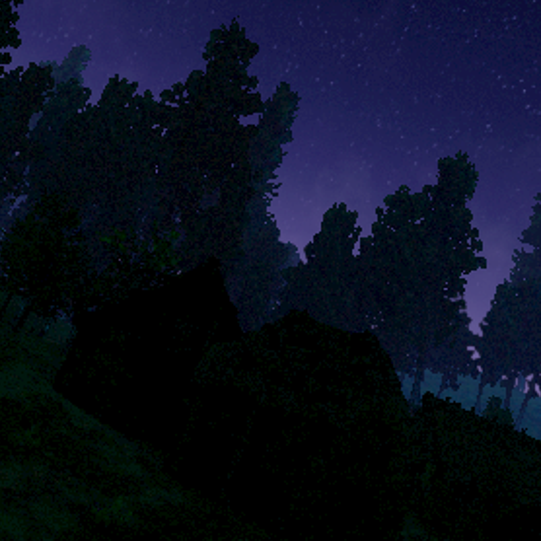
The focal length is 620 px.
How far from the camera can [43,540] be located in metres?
8.93

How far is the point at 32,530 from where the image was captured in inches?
357

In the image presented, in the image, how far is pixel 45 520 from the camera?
973cm

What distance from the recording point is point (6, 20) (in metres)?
65.9

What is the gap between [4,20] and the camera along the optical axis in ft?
216

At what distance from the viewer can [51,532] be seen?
9.38 metres

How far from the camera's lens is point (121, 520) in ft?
35.8

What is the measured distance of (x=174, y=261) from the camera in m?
57.1
